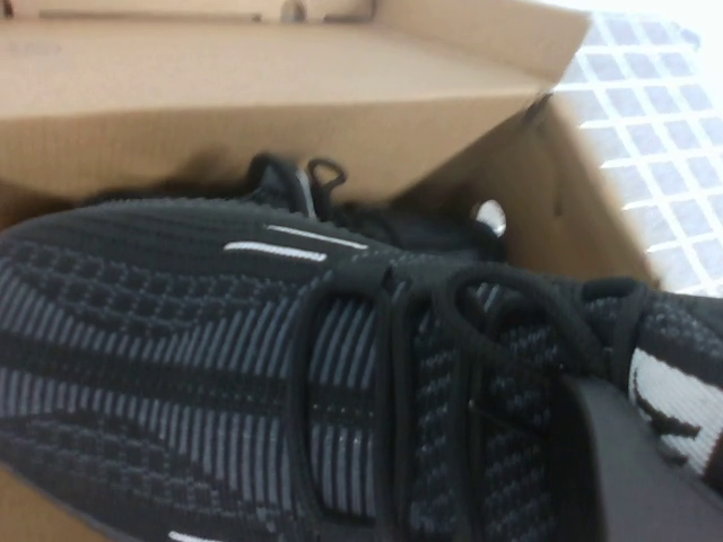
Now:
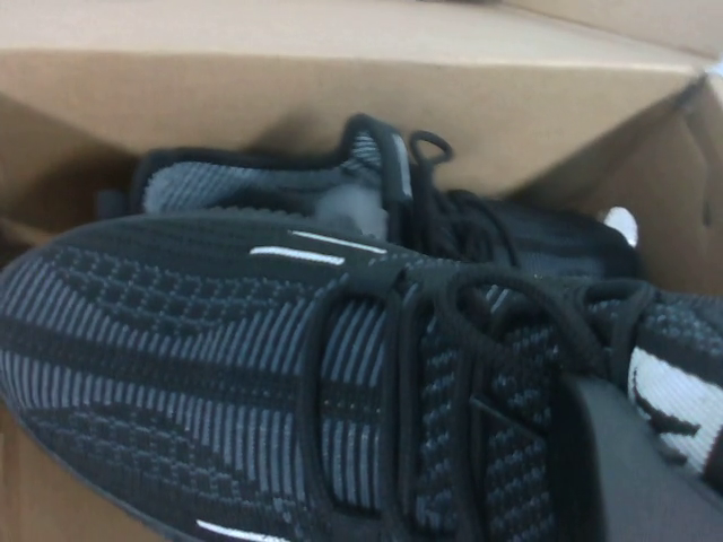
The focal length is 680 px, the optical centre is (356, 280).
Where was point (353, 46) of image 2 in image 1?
[252, 92]
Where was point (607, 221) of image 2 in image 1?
[478, 218]
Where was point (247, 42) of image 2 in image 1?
[159, 95]
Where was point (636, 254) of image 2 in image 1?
[503, 243]
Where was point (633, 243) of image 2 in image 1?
[500, 234]
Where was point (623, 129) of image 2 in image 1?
[484, 140]
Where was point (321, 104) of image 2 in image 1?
[228, 143]
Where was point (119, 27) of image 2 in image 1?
[39, 90]
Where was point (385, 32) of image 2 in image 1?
[278, 72]
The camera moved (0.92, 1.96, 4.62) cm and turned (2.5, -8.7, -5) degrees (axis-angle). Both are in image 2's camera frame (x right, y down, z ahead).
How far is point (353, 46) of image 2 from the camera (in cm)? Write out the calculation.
Match in image 1: (252, 92)
Lens distortion: small
Without the rotation = (252, 92) rotated by (-2.5, 8.7, 5) degrees = (372, 122)
Shift in y = 122 − 46 = 76 px
Pixels from centre = 122 − 280 = -158 px
Depth = (focal length × move down − pixels from centre × move ahead) ÷ shift = (680 × 1.96 − (-158) × 4.62) ÷ 76 = (1332.8 − (-729.96)) ÷ 76 = 2062.76 ÷ 76 = 27.1 cm
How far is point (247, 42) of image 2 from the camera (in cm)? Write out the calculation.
Match in image 1: (159, 95)
Lens distortion: small
Without the rotation = (159, 95) rotated by (-2.5, 8.7, 5) degrees = (283, 120)
Shift in y = 120 − 42 = 78 px
Pixels from centre = 120 − 280 = -160 px
Depth = (focal length × move down − pixels from centre × move ahead) ÷ shift = (680 × 1.96 − (-160) × 4.62) ÷ 78 = (1332.8 − (-739.2)) ÷ 78 = 2072 ÷ 78 = 26.6 cm
